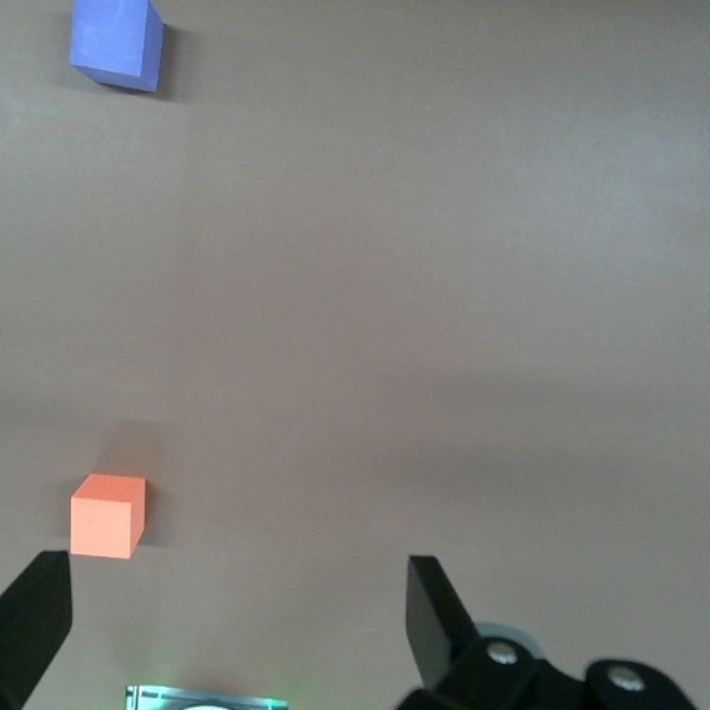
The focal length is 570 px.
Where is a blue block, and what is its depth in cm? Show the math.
Location: (116, 33)
Edge pixels: (71, 40), (160, 46)
Span in pixels = sqrt((160 - 71)**2 + (46 - 40)**2) = 89 px
Real span ~ 7.3 cm
Depth = focal length * real span / span in pixels = 570 * 7.3 / 89 = 46.8 cm
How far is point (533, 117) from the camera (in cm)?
53.2
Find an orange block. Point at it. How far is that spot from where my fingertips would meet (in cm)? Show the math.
Where the fingertips would meet: pixel (244, 565), depth ~ 16.4 cm
Orange block: pixel (108, 503), depth ~ 56.3 cm
Forward = object depth - fingertip depth = 56.3 - 16.4 = 39.9 cm
Right of the fingertips ~ -16.0 cm
Down from the fingertips ~ 8.5 cm
Distance = sqrt(forward**2 + right**2 + down**2) = sqrt(39.9**2 + (-16.0)**2 + 8.5**2) = 43.8 cm
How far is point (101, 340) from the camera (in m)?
0.583
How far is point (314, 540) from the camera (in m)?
0.633
